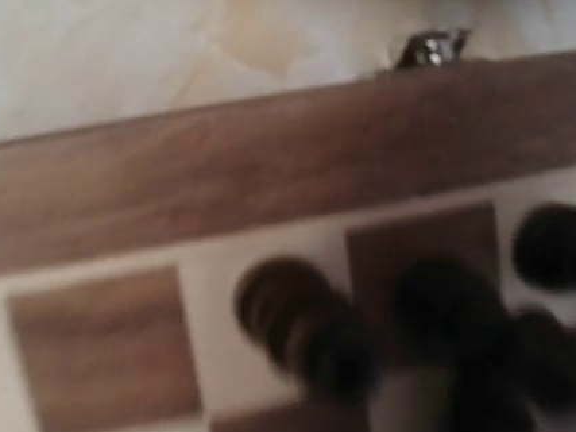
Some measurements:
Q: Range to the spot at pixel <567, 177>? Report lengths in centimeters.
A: approximately 13.4 cm
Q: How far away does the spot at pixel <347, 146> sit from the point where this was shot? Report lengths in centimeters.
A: approximately 12.1 cm
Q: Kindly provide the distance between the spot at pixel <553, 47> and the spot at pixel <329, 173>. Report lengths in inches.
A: approximately 2.8 in
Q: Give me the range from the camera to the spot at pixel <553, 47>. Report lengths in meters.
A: approximately 0.155 m
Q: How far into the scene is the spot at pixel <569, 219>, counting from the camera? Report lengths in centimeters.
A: approximately 12.5 cm
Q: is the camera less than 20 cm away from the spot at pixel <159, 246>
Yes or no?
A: yes
